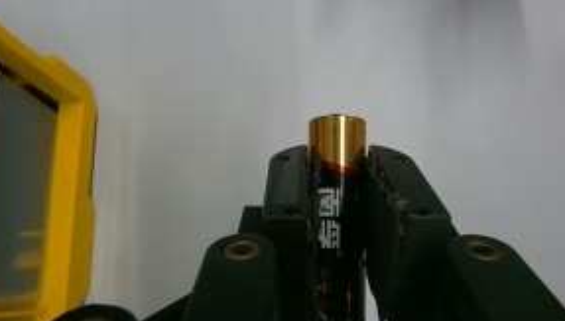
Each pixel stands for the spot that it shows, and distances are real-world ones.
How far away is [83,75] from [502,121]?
0.900 feet

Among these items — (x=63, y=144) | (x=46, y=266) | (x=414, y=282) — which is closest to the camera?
(x=414, y=282)

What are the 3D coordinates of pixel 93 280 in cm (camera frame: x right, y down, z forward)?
(-11.1, 7.1, 25.3)

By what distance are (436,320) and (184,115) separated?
232mm

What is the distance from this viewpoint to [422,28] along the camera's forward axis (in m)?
0.280

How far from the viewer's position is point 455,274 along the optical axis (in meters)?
0.063

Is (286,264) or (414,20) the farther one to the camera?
(414,20)

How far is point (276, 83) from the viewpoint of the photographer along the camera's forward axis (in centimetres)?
27.9

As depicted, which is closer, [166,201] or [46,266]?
[46,266]

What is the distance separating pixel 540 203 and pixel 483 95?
0.240 feet

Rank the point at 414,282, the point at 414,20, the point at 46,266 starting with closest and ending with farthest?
the point at 414,282
the point at 46,266
the point at 414,20

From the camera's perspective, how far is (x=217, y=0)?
30.2cm

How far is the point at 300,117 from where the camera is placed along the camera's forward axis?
27.0 centimetres

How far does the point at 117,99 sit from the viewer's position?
11.30 inches

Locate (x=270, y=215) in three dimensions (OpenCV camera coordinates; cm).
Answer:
(-0.2, 1.0, 7.6)

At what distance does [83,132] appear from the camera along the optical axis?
0.258 m

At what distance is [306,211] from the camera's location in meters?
0.077

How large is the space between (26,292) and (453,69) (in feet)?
0.899

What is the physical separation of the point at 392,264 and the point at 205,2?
0.272 m

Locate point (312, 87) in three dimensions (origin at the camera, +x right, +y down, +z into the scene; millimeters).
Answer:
(19, -47, 275)

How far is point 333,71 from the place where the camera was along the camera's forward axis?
27.7 cm

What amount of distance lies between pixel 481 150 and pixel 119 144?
0.225 m

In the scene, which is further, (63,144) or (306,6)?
(306,6)
